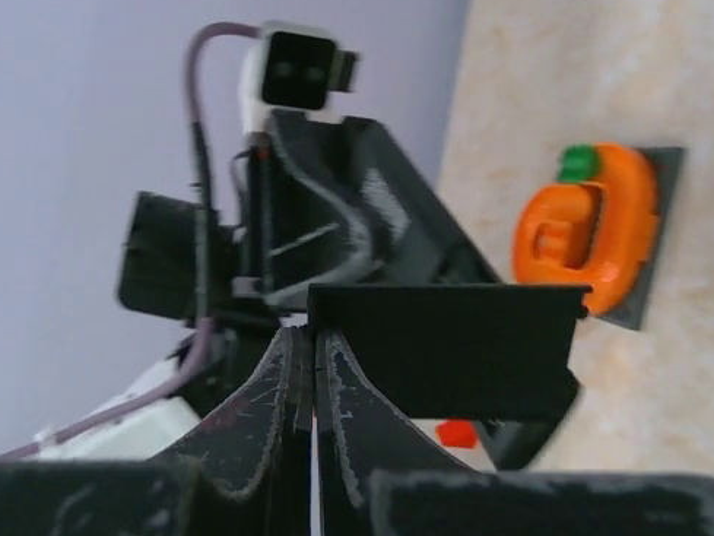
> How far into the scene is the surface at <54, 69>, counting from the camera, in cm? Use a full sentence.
The camera is separated from the surface at <54, 69> by 72 cm.
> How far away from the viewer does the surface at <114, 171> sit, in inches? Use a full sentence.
The surface at <114, 171> lies at roughly 29 in from the camera.
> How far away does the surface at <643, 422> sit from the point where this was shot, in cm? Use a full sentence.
The distance from the camera to the surface at <643, 422> is 43 cm.
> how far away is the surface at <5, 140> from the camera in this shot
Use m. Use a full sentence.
From the viewpoint of this photo, the surface at <5, 140> is 0.71 m away.
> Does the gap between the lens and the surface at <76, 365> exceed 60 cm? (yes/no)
yes
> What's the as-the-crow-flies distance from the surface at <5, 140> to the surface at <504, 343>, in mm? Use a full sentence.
distance from the surface at <5, 140> to the surface at <504, 343> is roughly 736 mm
